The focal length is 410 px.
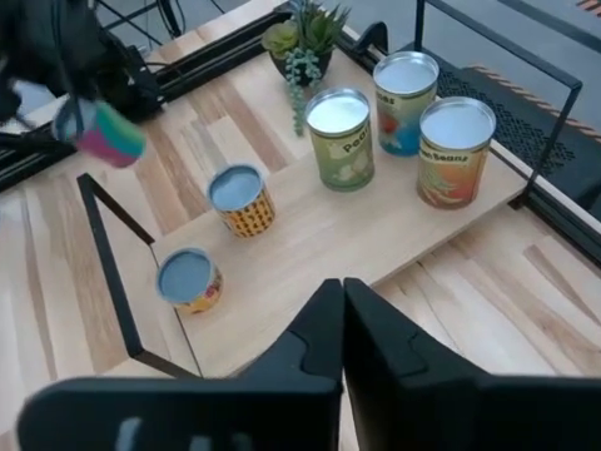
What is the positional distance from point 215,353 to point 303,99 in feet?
1.357

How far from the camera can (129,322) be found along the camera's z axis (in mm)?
294

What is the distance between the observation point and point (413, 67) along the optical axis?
43.3 centimetres

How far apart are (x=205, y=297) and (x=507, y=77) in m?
1.837

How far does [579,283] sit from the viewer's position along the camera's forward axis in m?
0.421

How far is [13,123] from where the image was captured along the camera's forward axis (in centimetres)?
77.4

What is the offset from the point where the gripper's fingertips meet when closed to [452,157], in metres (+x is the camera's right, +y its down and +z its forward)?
(0.129, -0.082, 0.264)

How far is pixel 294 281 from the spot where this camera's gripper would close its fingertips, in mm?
331

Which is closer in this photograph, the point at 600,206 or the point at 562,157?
the point at 562,157

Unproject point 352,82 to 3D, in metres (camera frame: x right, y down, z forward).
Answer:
(0.083, -0.230, 0.654)

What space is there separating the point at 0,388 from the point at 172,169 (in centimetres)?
35.8

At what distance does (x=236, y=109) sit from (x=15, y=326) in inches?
17.55

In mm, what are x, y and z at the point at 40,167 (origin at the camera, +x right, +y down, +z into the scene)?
(-444, -99, 692)

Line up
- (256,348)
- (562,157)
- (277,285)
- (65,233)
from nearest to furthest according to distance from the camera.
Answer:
(256,348) → (277,285) → (65,233) → (562,157)

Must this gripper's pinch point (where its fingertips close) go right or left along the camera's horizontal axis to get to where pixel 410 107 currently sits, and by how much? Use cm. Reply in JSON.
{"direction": "right", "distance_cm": 10.5}

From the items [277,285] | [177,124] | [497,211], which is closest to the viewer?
[277,285]

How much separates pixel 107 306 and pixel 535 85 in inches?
73.45

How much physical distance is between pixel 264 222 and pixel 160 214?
196 millimetres

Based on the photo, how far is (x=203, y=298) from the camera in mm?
424

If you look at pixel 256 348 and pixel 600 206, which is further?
pixel 600 206

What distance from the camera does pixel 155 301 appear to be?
0.510m

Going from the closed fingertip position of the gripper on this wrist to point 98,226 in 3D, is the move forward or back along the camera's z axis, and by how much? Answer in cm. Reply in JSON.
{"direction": "forward", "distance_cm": 24.0}

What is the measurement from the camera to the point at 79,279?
0.551 meters

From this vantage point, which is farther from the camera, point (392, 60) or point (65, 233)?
point (65, 233)

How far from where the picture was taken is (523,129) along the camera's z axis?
884mm

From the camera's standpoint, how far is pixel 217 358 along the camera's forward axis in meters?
0.409

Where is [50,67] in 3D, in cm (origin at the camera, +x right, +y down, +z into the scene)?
(-23.5, -14.9, 38.1)
